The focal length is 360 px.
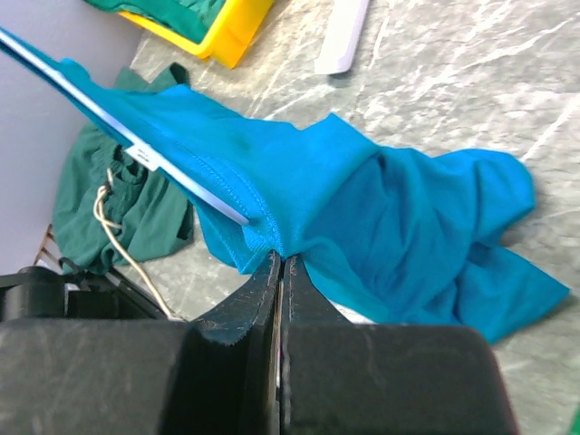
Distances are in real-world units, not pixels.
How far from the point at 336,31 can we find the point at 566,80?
21.8 cm

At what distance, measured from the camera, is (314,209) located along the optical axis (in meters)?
0.165

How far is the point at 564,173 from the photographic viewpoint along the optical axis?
0.838 feet

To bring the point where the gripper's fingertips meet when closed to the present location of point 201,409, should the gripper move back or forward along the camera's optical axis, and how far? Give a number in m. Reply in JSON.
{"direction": "back", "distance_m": 0.109}

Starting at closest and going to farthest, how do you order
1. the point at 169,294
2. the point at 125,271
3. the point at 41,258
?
1. the point at 169,294
2. the point at 125,271
3. the point at 41,258

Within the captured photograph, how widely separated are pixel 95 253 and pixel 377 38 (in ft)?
1.534

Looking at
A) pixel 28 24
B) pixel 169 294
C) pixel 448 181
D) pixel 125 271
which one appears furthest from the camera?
pixel 28 24

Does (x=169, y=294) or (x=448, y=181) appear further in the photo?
(x=169, y=294)

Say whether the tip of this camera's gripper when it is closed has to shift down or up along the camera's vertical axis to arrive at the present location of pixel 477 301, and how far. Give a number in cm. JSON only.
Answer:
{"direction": "down", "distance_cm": 4.2}

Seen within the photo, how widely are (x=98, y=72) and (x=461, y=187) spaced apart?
2.284 ft

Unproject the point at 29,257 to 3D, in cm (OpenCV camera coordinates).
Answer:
(-51.7, 8.1, 67.9)

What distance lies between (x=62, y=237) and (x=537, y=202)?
0.644 meters

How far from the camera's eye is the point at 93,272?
21.11 inches

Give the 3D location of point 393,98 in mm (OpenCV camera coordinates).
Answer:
(94, -115, 346)

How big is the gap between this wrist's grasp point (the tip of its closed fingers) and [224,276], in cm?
28.0

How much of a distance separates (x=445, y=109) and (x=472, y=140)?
0.040 metres

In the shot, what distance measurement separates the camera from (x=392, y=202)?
0.248 m

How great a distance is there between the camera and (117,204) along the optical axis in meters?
0.509

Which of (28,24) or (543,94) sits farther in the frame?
(28,24)

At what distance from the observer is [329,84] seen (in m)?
0.393

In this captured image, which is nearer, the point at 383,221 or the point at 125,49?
the point at 383,221

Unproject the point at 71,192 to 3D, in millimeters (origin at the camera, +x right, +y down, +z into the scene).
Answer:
(-386, -40, 601)

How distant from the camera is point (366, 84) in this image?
14.45 inches

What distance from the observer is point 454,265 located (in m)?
0.252

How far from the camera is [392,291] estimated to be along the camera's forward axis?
24.7 centimetres

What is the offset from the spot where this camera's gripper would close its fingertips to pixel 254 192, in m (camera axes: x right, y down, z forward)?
(-0.014, -0.029, 0.010)

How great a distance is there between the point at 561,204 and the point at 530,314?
0.083 m
